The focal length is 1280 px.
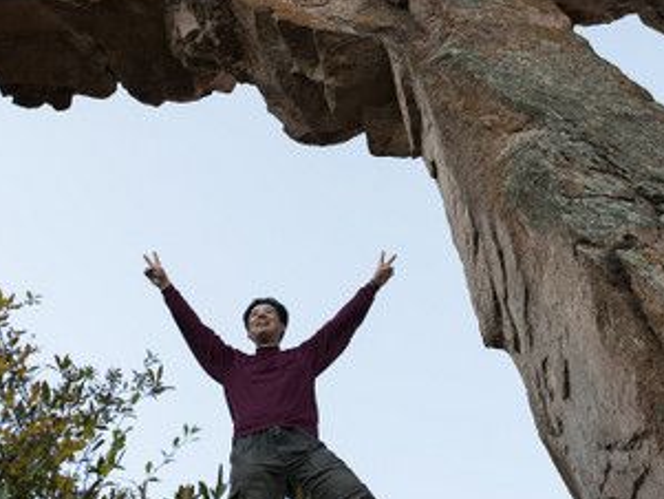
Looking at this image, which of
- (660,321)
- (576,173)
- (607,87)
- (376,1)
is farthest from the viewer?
(376,1)

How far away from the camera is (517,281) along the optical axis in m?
11.2

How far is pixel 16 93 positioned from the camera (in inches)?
730

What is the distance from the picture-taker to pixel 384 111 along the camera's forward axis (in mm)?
16177

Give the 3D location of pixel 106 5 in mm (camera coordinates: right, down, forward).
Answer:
(-3067, -3321, 17312)

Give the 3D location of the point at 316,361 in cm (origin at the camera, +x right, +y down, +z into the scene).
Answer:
(-12, 85, 993)

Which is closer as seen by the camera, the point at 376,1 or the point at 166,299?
the point at 166,299

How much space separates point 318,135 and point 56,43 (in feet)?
13.4

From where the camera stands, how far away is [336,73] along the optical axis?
51.8 feet

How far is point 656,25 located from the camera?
19316mm

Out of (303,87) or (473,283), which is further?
(303,87)

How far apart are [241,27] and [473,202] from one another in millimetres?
5857

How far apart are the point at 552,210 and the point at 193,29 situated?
7.77 metres

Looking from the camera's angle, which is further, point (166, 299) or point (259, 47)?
point (259, 47)

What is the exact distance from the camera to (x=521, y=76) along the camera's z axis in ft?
44.0

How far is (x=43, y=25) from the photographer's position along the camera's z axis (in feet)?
57.7

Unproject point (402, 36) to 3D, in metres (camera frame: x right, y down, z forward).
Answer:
(0.86, -2.59, 15.49)

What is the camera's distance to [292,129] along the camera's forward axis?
56.2 ft

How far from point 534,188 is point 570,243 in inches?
40.2

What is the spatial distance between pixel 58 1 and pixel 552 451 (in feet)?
32.1

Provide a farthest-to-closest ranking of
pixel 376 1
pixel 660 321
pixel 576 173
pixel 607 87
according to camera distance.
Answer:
pixel 376 1, pixel 607 87, pixel 576 173, pixel 660 321

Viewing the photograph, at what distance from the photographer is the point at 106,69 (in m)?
18.4

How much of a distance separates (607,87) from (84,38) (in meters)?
7.71
